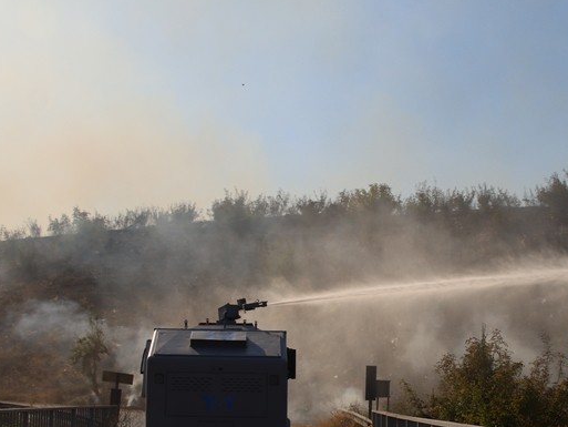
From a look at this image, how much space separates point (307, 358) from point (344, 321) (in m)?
3.70

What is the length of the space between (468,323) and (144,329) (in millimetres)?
22587

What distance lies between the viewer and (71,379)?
6203 cm

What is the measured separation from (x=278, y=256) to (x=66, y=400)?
26.4 m

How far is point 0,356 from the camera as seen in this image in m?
67.8

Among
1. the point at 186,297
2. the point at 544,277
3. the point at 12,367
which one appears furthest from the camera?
the point at 186,297

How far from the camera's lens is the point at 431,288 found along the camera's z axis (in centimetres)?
3513

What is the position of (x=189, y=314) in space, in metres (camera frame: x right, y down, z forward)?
(-6.56, 7.12, 73.10)

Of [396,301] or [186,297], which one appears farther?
[186,297]

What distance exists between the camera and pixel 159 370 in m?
17.9

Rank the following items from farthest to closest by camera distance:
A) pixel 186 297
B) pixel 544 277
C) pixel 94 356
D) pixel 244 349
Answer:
1. pixel 186 297
2. pixel 94 356
3. pixel 544 277
4. pixel 244 349

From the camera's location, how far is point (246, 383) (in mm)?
17940

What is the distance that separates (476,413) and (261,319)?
43.4 meters

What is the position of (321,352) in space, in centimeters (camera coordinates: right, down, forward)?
(229, 845, 6254)

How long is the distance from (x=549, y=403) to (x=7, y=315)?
63.5m

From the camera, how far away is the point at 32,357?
220 ft

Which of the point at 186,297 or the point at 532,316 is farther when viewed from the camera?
the point at 186,297

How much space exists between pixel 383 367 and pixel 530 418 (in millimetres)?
42438

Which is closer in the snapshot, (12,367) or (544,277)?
(544,277)

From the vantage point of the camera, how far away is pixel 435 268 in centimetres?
7279

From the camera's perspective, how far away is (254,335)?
1926cm

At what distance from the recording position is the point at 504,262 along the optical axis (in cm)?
7482

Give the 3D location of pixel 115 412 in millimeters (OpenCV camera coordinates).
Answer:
(-4599, 5462, 28637)
